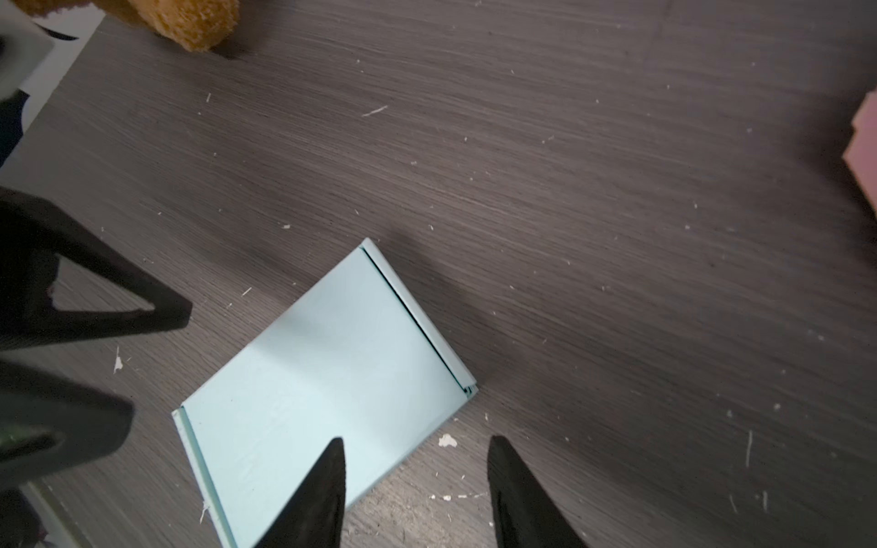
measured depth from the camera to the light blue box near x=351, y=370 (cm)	16.7
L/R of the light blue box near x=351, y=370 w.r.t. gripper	left
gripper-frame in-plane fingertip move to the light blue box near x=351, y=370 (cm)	3.4 to the left, 3.0 down
